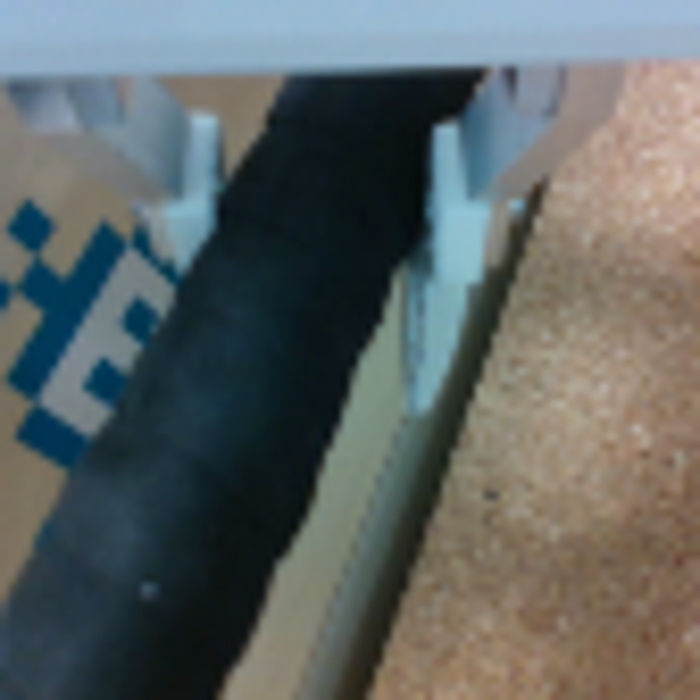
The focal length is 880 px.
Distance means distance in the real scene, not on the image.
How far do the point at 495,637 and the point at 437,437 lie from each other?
0.077 m

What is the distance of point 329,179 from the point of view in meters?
0.131

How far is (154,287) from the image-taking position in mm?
199

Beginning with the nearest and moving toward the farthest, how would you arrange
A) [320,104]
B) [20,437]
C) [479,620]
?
1. [320,104]
2. [20,437]
3. [479,620]

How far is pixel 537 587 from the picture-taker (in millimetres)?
244

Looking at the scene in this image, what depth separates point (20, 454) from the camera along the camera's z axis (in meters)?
0.176

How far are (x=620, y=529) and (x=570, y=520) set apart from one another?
14mm

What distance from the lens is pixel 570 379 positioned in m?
0.271

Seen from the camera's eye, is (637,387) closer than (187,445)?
No

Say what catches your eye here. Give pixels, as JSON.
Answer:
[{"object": "thick black cable", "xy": [229, 395]}]

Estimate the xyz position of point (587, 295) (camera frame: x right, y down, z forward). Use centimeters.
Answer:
(7.4, -1.8, 28.4)

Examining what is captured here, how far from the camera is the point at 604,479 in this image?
250 mm

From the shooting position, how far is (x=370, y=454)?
269 mm

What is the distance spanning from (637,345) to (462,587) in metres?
0.090

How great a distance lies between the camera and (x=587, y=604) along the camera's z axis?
0.235 m

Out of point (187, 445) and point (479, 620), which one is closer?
point (187, 445)

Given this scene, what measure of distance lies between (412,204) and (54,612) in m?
0.079

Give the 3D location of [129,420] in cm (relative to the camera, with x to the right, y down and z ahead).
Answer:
(-3.1, 0.9, 11.7)
